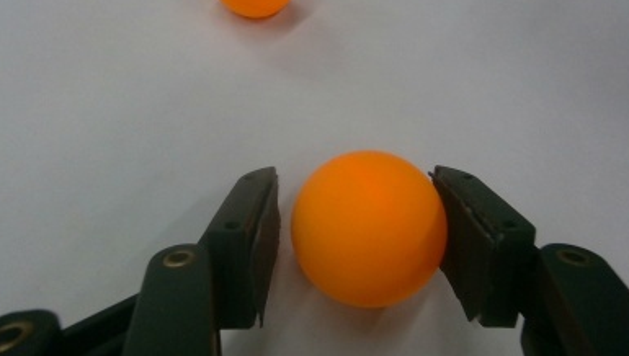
**The spot at 115,136 and the spot at 461,105: which is further from the camera?**
the spot at 461,105

**If I'm looking through this camera, how far away is the spot at 350,59, in meters?**
0.156 m

**Which of these two is further from the camera: the spot at 187,260, the spot at 31,227?**
the spot at 31,227

